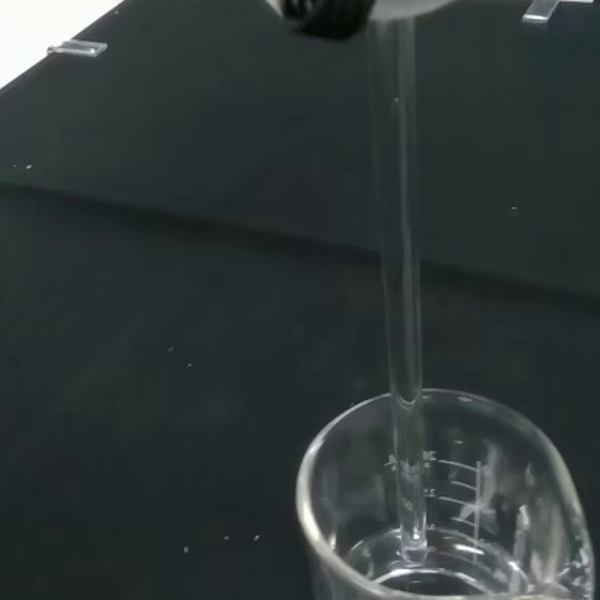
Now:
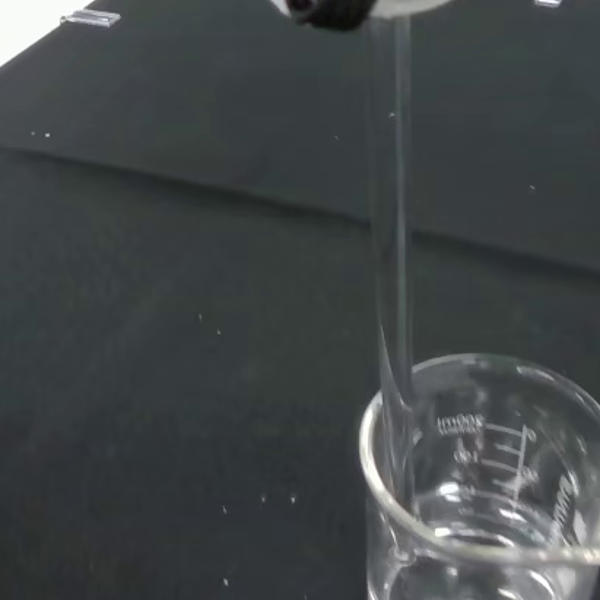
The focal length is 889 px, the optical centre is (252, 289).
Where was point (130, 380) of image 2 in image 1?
[98, 415]
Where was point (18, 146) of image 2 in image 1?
out of view
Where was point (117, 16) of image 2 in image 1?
[104, 46]
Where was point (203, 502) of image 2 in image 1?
[166, 542]
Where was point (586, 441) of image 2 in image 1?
[536, 476]
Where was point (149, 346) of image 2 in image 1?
[119, 380]
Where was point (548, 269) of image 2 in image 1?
[526, 291]
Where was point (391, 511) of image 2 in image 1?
[328, 561]
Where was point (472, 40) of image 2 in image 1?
[456, 59]
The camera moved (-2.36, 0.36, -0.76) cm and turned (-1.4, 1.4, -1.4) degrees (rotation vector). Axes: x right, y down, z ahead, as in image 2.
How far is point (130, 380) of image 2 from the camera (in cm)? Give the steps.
Match in image 1: (98, 415)
Lens distortion: small
Corrected for the turn = (98, 415) rotated by (1.4, -1.4, 1.4) degrees = (73, 389)
Parallax in x = 73 - 130 = -57 px
Pixels from centre = 73 - 252 = -179 px
Depth = (focal length × move right - pixels from centre × move ahead) / parallax = (889 × (-2.36) - (-179) × (-0.76)) / (-57) = (-2098.04 - 136.04) / (-57) = -2234.08 / (-57) = 39.2 cm
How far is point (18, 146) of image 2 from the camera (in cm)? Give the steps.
Match in image 1: out of view, so can't triangulate
Depth ≈ 56.2 cm
